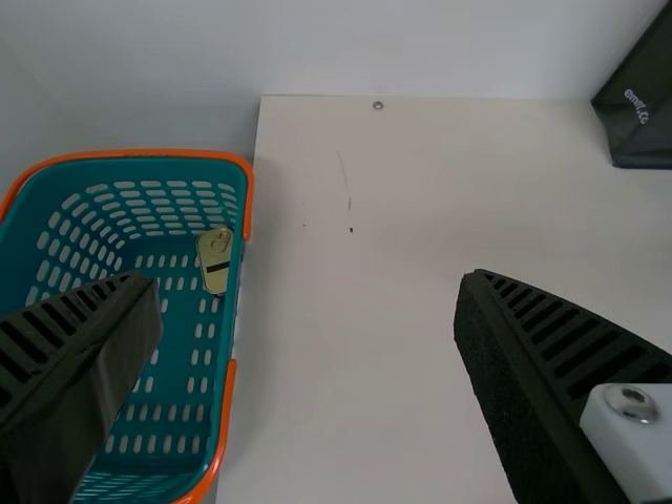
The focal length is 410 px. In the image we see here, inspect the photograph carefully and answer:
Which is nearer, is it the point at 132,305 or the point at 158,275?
the point at 132,305

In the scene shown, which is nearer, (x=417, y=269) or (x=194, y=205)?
(x=417, y=269)

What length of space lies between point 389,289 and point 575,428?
40.2 centimetres

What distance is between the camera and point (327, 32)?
1.680 feet

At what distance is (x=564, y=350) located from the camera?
8.0cm

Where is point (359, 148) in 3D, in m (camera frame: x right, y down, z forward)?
(0.032, -0.132, 0.559)

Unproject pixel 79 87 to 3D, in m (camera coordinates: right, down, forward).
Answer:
(-0.371, -0.228, 0.586)

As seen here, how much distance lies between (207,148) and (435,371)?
517 mm

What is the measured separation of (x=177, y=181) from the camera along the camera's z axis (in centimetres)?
53.3

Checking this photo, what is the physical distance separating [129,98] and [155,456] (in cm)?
49.9

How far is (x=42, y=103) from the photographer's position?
0.594m

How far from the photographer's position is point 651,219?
1.689 feet

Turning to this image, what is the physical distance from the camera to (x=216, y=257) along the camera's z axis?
23.09 inches

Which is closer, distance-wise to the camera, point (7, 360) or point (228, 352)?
point (7, 360)

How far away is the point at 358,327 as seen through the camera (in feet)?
1.466

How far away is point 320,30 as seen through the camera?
51.1cm

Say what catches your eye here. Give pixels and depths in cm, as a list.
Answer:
- gold can [213, 258]: 58.6 cm

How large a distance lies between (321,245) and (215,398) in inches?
8.34
